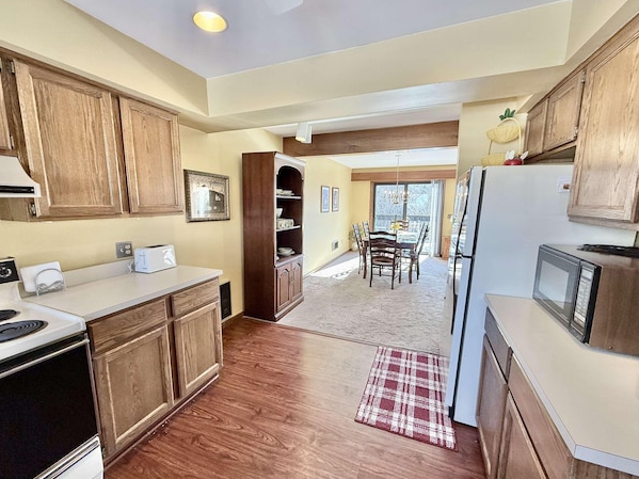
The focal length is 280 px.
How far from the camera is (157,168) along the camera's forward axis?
2075 millimetres

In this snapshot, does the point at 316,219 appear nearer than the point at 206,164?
No

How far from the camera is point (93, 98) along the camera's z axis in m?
1.66

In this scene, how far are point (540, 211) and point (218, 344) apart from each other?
2.45m

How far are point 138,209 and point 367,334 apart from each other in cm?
256

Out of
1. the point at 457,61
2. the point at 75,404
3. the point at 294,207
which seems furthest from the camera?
the point at 294,207

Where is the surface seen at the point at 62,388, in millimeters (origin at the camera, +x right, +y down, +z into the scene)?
(-1203, 701, 1268)

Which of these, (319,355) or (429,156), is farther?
(429,156)

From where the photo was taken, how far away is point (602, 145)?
4.15 ft

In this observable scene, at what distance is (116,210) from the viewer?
1.81m

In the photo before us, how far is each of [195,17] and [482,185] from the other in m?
1.91

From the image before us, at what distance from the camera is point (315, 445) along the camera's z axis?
170 cm

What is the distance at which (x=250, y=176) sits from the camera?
3.37 metres

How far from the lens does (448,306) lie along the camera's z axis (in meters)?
2.26

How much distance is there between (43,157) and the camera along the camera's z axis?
1.45 metres

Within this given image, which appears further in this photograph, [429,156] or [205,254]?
[429,156]

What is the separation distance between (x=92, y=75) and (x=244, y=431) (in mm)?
2372

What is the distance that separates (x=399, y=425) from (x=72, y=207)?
8.10ft

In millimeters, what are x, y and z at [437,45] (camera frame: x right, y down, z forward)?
(704, -1153, 1666)

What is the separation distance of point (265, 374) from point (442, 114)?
3214 mm

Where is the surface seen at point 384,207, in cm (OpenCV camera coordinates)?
(193, -93, 820)

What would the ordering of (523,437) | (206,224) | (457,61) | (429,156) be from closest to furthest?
1. (523,437)
2. (457,61)
3. (206,224)
4. (429,156)

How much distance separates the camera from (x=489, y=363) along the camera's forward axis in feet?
5.08
